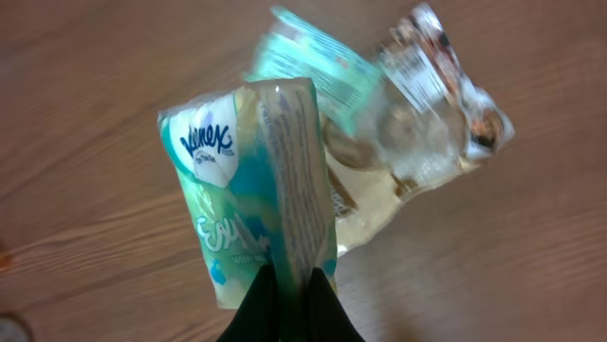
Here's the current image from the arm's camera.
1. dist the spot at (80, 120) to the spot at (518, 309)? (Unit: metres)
0.541 metres
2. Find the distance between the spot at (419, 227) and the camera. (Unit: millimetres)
338 millimetres
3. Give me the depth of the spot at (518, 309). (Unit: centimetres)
34.5 centimetres
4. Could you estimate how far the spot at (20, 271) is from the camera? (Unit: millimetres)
385 millimetres
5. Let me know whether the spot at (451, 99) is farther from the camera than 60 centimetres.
No
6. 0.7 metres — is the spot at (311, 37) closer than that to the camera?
Yes
